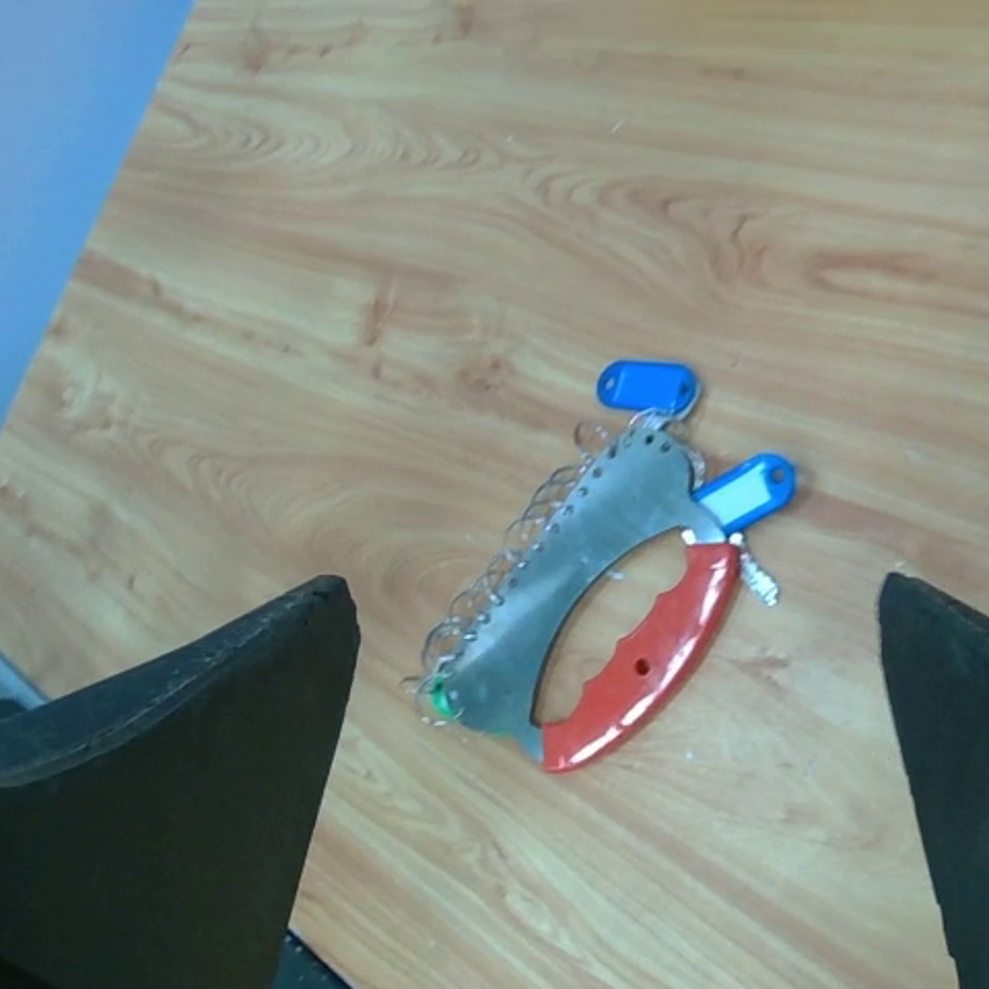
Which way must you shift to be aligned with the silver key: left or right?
right
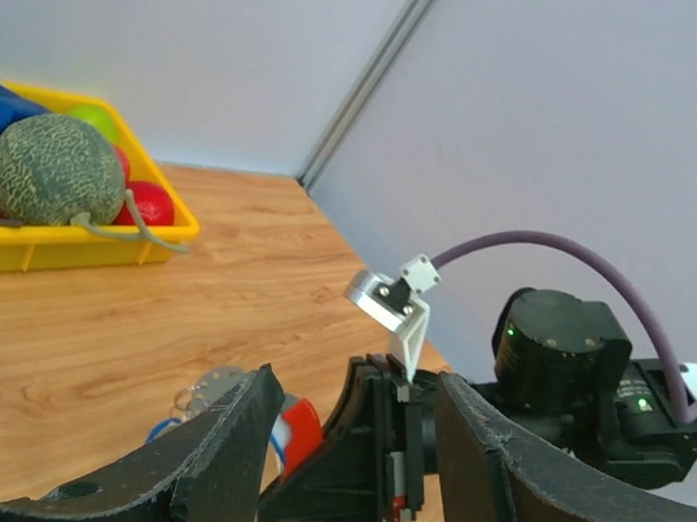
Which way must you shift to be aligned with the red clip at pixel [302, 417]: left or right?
left
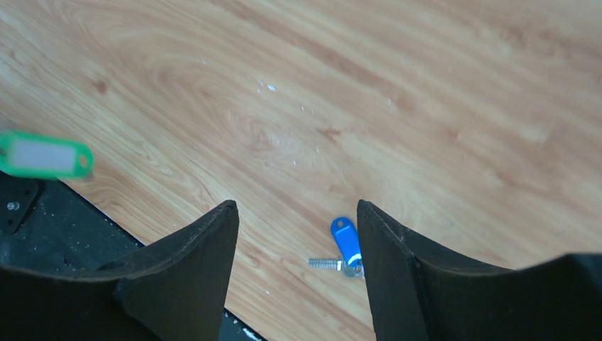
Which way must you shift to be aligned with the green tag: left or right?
left
